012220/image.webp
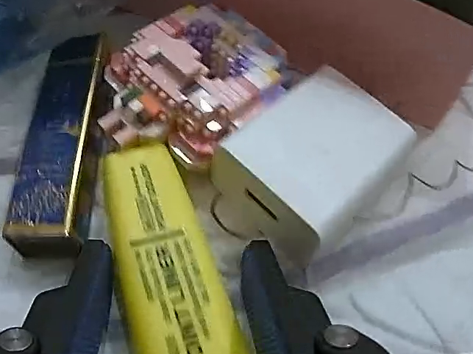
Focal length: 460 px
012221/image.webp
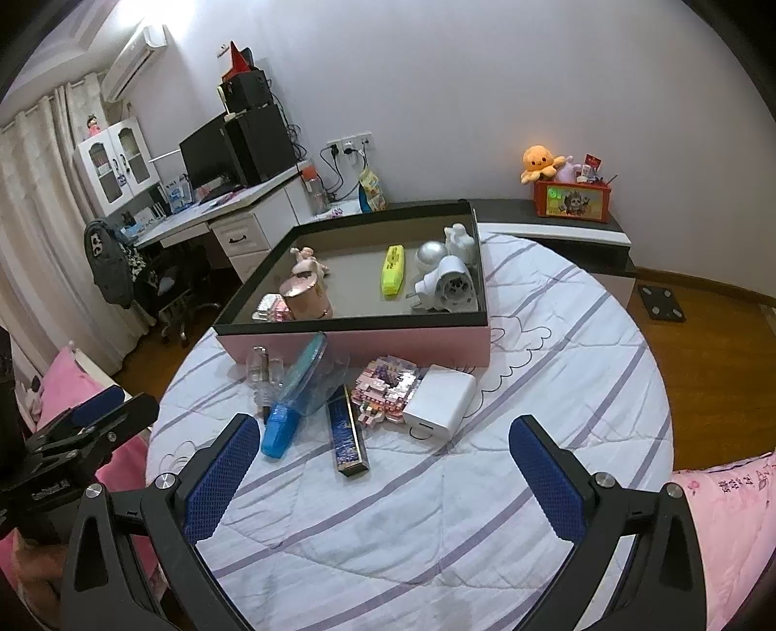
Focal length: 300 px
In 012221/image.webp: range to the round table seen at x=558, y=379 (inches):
8
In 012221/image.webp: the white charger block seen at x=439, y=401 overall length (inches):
2
